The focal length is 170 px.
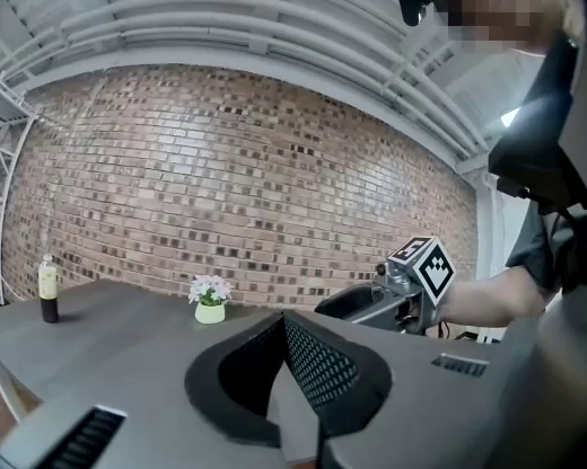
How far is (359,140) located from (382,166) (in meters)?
0.289

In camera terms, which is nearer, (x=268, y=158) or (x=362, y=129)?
(x=268, y=158)

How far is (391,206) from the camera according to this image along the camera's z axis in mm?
1293

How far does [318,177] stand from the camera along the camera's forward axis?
1.094 m

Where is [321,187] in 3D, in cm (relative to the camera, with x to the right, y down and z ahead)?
(18.5, -31.0, 109.7)

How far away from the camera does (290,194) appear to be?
103.2 centimetres

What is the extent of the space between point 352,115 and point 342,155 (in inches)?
17.69

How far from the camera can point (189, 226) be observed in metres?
0.850

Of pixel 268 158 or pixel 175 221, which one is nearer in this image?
pixel 175 221

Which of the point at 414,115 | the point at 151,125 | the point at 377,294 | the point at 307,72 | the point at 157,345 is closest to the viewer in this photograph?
the point at 377,294

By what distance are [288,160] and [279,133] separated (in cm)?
20.7

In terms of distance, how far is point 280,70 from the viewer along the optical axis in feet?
3.417

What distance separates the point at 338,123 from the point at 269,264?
3.856ft

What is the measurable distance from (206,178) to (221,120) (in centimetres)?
42.2

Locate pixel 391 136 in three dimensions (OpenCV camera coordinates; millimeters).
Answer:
(938, -909, 1355)

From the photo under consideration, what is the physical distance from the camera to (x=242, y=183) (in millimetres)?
944

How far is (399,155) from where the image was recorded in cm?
136.9

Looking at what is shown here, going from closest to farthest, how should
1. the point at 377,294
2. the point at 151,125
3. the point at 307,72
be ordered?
the point at 377,294 < the point at 151,125 < the point at 307,72

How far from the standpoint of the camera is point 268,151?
0.996 m

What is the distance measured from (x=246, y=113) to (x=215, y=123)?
0.225 m

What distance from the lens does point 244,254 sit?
3.087ft

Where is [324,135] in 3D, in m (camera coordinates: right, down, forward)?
(0.234, -0.720, 1.124)

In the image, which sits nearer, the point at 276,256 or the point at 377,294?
the point at 377,294
